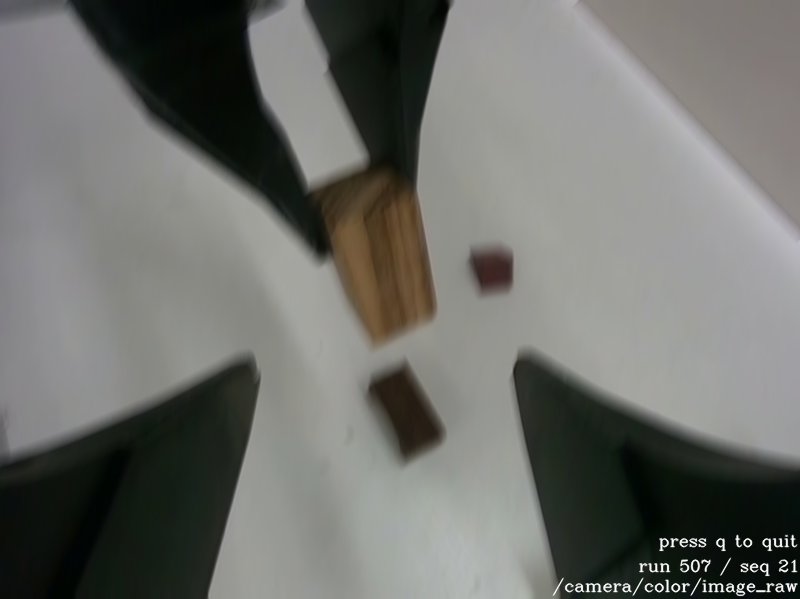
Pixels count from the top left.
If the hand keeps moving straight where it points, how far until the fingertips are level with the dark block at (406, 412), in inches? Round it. Close to 3 inches.
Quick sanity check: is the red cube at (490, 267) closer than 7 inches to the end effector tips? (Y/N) N
